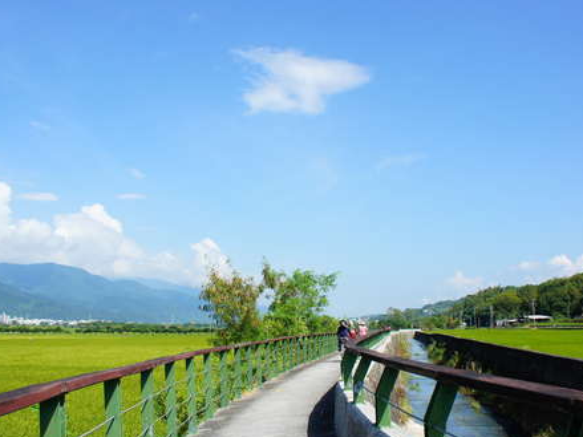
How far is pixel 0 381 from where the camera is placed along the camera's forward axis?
2974 cm

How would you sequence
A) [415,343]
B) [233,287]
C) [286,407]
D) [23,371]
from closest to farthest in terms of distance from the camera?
[286,407]
[233,287]
[23,371]
[415,343]

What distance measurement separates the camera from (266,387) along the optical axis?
1581 cm

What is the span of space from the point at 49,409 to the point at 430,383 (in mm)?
24684

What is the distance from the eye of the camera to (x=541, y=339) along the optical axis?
188 ft

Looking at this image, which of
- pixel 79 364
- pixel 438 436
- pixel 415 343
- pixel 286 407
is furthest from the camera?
pixel 415 343

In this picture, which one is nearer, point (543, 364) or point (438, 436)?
point (438, 436)

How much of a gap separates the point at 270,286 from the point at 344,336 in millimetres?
20804

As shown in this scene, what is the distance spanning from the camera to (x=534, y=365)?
856 inches

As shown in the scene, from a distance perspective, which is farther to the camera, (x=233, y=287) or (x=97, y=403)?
(x=233, y=287)

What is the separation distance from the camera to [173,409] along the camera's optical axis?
7649 millimetres

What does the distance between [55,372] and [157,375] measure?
618 cm

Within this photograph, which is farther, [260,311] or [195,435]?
[260,311]

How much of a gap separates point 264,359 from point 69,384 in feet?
43.9

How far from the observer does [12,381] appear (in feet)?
97.5

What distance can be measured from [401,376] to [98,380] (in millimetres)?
17540

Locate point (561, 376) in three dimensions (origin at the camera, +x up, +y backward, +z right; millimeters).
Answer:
(-4308, -18131, 7331)

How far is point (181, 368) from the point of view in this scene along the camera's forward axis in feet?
124

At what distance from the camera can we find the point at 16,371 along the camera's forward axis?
3597 cm

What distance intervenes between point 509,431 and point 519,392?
15510 mm

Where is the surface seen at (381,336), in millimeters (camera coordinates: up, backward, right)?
(-6259, -35410, 4767)

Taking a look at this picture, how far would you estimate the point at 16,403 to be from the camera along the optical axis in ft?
10.3

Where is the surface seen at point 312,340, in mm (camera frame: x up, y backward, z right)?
(-4825, -26464, 839)
